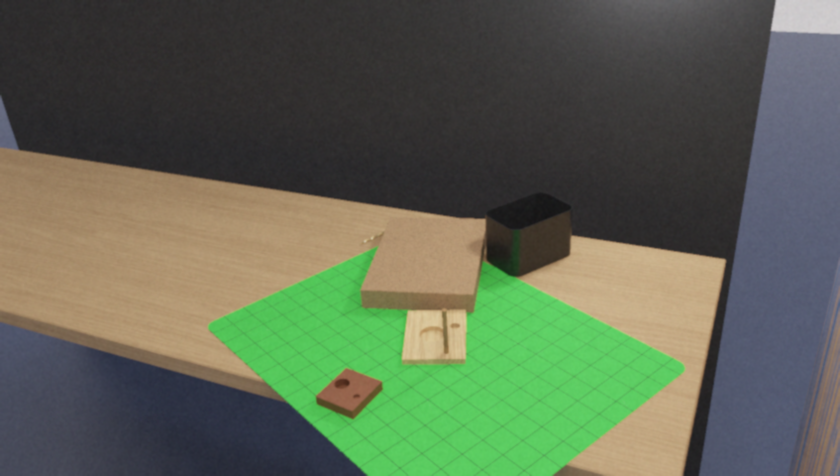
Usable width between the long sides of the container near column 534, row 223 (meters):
0.08
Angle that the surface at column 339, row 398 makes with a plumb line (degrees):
90
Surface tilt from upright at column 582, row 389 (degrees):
90
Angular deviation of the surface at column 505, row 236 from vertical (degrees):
0
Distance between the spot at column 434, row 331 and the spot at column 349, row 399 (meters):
0.19
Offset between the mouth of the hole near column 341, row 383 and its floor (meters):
0.01
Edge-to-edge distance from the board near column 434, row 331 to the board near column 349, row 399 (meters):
0.05
